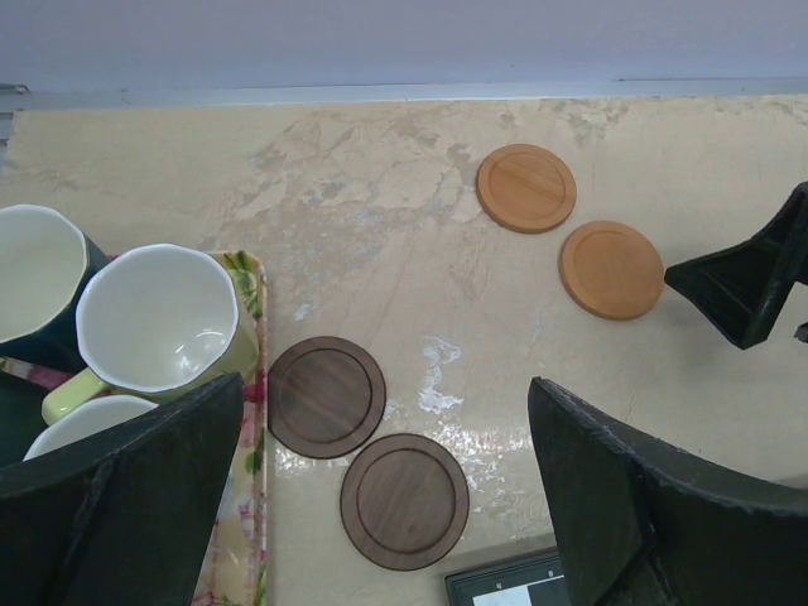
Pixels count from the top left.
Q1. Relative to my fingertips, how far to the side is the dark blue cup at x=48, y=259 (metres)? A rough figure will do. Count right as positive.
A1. -0.20

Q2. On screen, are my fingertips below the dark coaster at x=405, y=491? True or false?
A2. false

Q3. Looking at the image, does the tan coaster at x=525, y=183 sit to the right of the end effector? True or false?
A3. true

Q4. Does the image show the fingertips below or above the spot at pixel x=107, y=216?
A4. below

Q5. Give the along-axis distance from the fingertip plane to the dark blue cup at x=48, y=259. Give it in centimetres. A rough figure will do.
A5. 12

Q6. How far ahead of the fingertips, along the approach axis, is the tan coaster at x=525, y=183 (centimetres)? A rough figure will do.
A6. 29

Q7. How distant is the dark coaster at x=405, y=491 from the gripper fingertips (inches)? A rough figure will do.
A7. 9

